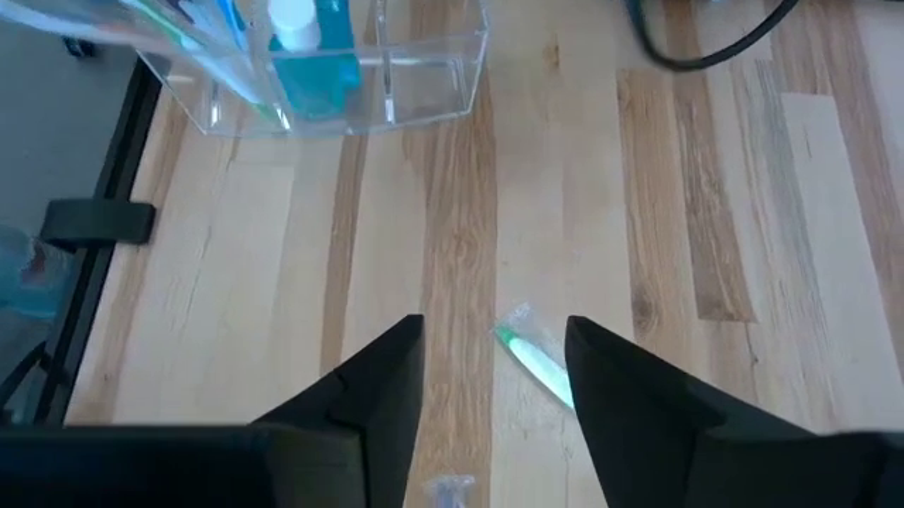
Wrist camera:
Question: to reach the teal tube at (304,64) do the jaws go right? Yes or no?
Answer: No

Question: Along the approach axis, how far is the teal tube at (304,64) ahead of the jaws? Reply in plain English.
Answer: Around 19 cm to go.

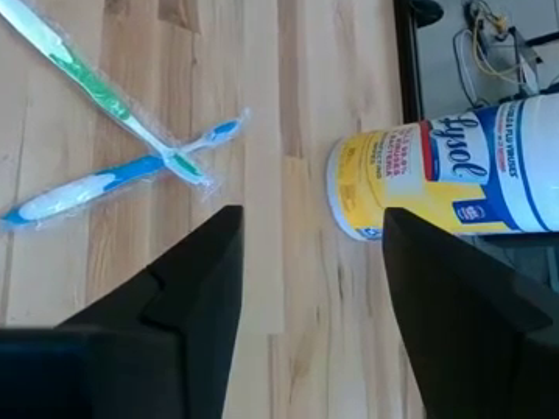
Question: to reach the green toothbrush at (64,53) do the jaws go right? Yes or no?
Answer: No

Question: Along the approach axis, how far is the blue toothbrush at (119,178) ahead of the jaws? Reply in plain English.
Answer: Around 20 cm to go.

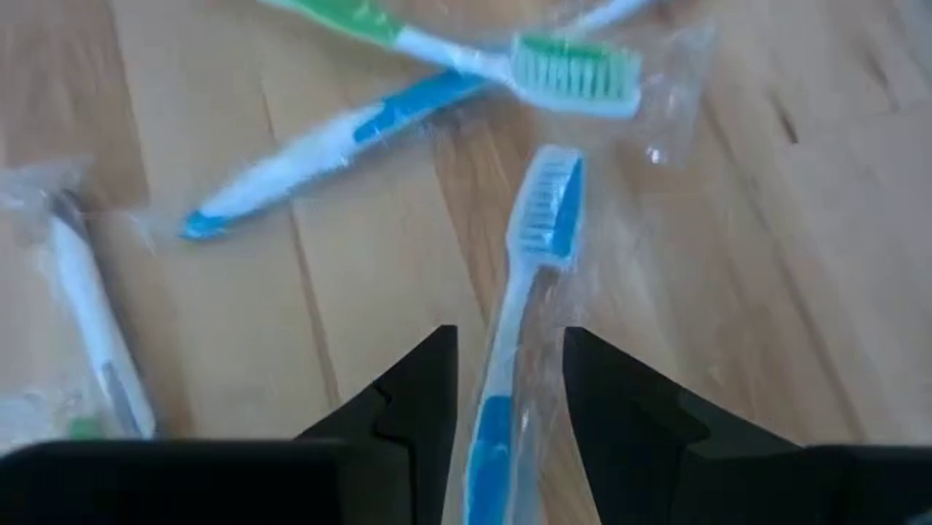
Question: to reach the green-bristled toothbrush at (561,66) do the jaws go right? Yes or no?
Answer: Yes

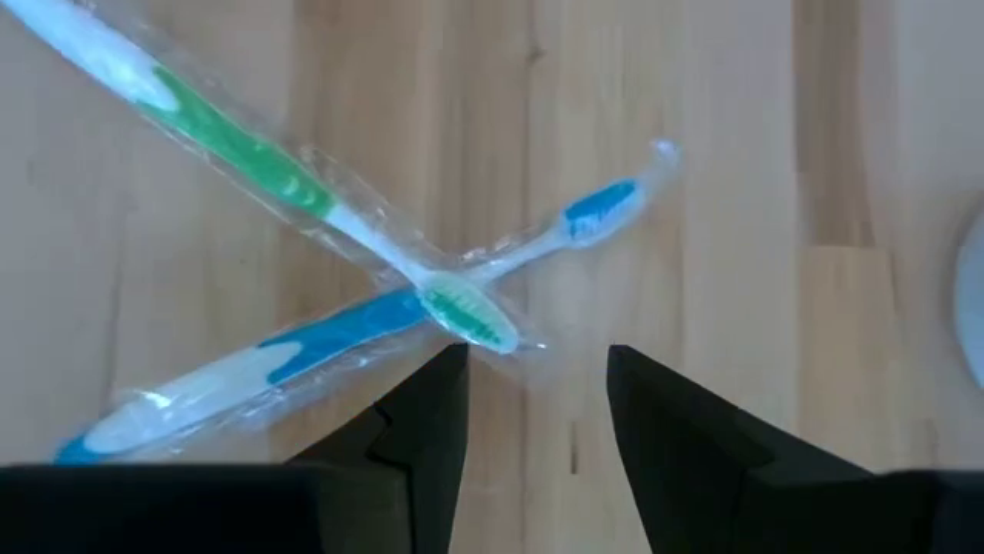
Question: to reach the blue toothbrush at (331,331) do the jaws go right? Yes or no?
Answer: No

